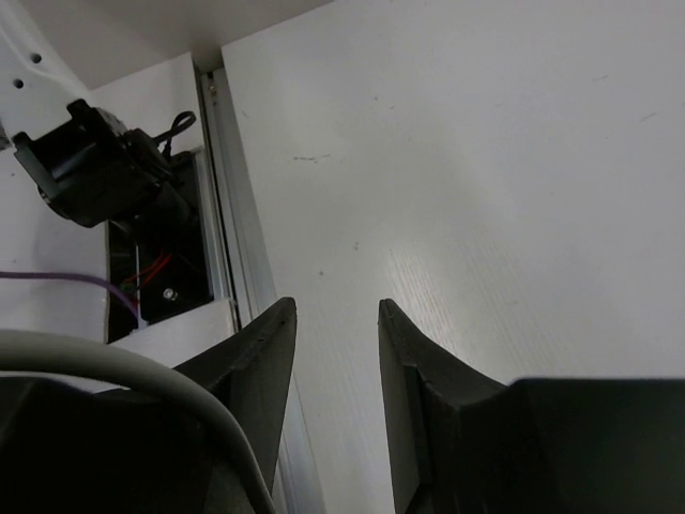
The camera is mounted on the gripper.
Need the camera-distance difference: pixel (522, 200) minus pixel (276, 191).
approximately -2.6 inches
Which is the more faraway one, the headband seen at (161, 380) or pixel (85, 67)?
pixel (85, 67)
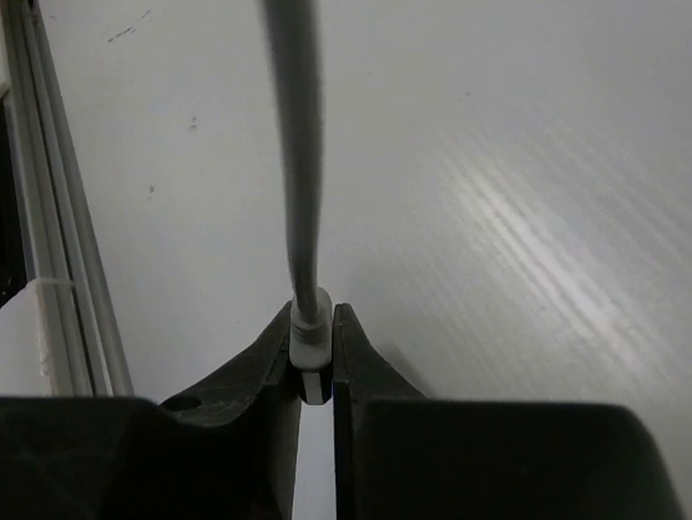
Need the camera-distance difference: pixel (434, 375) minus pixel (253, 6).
approximately -4.1 inches
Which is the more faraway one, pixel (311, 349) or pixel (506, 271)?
pixel (506, 271)
